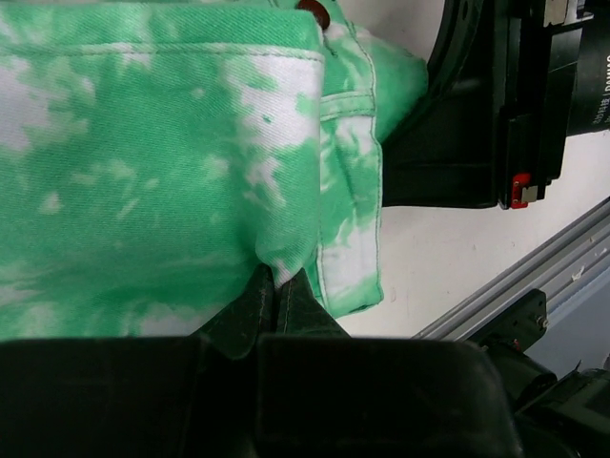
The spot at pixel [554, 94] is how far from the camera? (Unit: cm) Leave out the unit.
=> 15.4
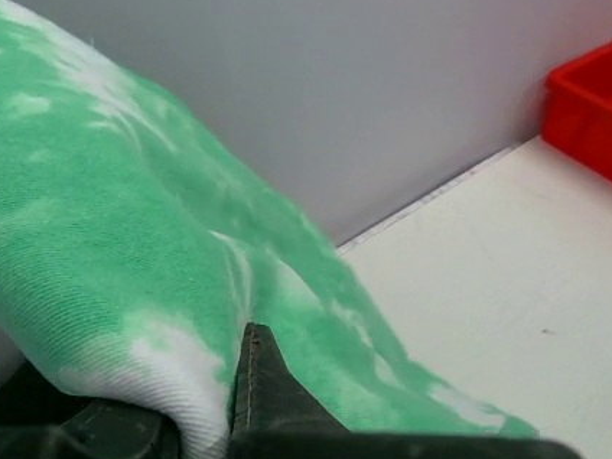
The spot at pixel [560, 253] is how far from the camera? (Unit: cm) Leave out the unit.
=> 55.6
